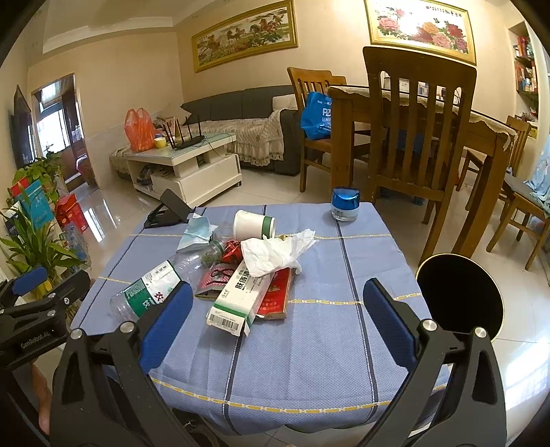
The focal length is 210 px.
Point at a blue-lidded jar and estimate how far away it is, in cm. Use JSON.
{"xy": [345, 203], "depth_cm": 44.6}
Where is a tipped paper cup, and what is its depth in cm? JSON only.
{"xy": [253, 224], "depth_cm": 38.7}
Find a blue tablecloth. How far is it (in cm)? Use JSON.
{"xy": [327, 275], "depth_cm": 34.3}
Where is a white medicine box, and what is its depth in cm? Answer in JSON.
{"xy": [241, 299], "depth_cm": 25.9}
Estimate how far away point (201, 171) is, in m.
1.445
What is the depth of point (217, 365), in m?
0.221
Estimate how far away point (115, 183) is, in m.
2.496
